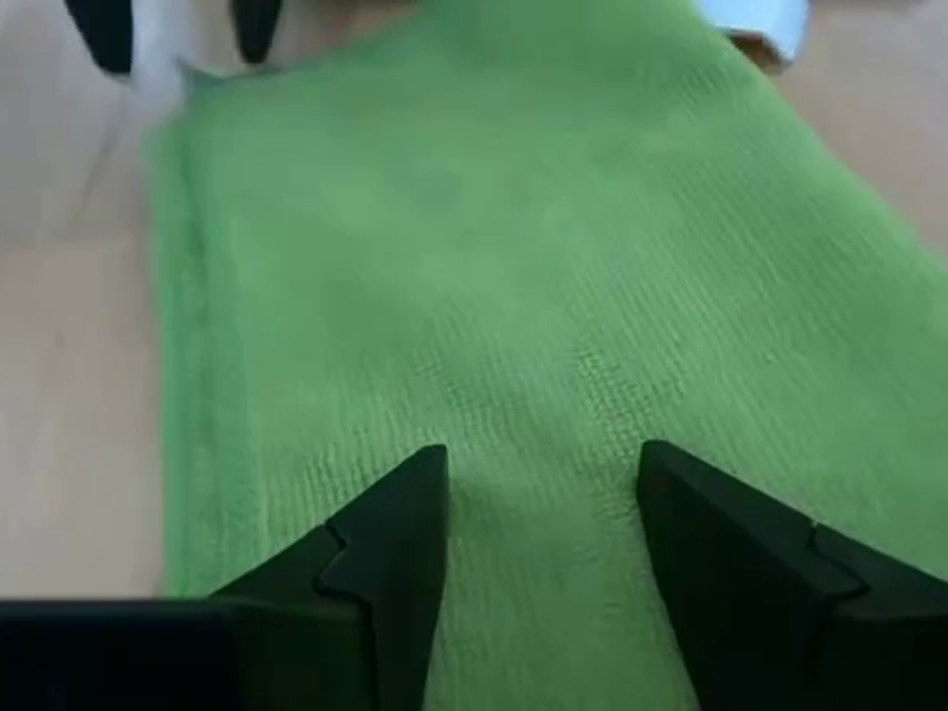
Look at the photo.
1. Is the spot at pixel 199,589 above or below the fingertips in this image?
In the image, the spot at pixel 199,589 is below the fingertips.
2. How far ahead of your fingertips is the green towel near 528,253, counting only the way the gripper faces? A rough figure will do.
Close to 4 cm.
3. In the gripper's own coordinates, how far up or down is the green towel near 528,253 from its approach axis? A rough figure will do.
It's 3 cm up in the gripper's frame.
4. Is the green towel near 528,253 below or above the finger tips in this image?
In the image, the green towel near 528,253 is above the finger tips.
